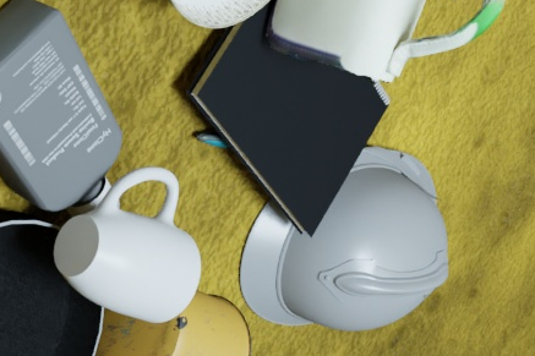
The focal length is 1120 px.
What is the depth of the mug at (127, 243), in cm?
78.2
